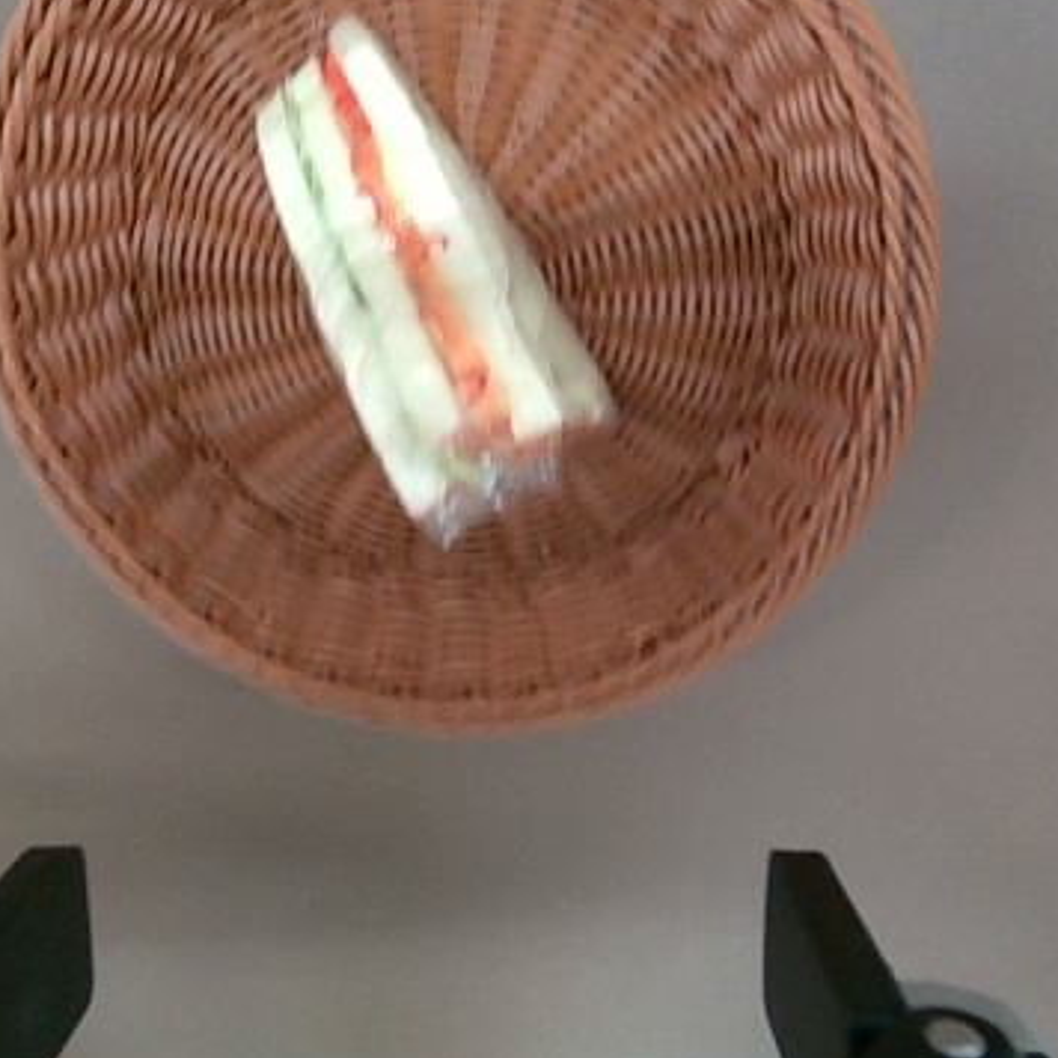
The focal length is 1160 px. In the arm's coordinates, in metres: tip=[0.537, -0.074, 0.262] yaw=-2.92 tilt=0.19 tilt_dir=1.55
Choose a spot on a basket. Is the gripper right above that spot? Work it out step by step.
Basket: at (670, 78)
Going straight down, the gripper lands at: (516, 391)
Gap right in the picture ≈ 0.048 m
Gap up in the picture ≈ 0.105 m
Picture right, in the arm's axes = (cos(yaw), sin(yaw)) = (cos(-2.92), sin(-2.92)) = (-0.976, -0.220)
Picture up, in the arm's axes = (-sin(yaw), cos(yaw)) = (0.220, -0.976)
Move = gap right × picture right + gap up × picture up = 0.048 × (-0.976, -0.220) + 0.105 × (0.220, -0.976) = (-0.024, -0.113) m
Target = tip + move = (0.537, -0.074) + (-0.024, -0.113) = (0.513, -0.187) m
Distance to move = √((-0.024)² + (-0.113)²) = 0.116 m
Lined up (within 0.02 m)? 0.116 ≥ 0.02, so no
